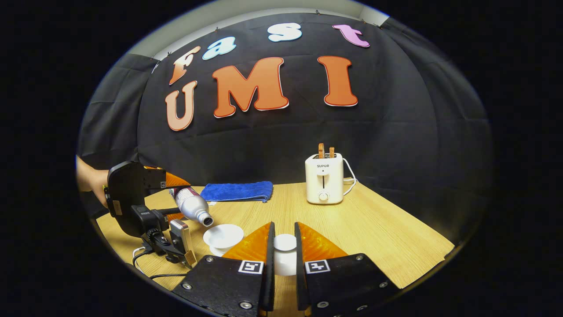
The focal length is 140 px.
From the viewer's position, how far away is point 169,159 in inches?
26.27

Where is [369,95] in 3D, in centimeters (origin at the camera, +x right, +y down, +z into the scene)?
(38.5, -33.2, 46.5)

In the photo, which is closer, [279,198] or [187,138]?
[279,198]

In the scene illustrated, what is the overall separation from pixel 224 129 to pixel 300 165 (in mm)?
400

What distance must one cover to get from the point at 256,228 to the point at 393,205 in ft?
1.33

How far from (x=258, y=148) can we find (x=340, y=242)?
521mm

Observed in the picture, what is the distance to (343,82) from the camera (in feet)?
1.53

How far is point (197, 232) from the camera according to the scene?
0.959ft

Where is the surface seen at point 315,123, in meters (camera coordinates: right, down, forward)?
(0.142, -0.187, 0.557)

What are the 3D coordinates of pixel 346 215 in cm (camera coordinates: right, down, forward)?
(17.6, 16.3, 33.1)

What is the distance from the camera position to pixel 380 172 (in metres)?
0.55

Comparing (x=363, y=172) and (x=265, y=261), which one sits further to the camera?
(x=363, y=172)

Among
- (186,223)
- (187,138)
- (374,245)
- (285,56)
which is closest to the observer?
(374,245)

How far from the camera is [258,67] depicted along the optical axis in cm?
50.7

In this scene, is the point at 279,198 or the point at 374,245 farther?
the point at 279,198

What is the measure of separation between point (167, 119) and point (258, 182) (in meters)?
0.71

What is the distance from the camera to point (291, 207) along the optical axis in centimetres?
43.6

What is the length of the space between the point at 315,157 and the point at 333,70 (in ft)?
1.48

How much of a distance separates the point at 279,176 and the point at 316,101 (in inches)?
16.45

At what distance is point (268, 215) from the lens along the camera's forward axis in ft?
1.29

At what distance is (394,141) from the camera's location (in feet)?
1.60

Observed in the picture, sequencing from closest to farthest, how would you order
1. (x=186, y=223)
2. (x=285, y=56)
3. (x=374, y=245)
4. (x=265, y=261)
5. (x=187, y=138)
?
(x=265, y=261), (x=374, y=245), (x=186, y=223), (x=285, y=56), (x=187, y=138)

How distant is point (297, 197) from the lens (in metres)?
0.51
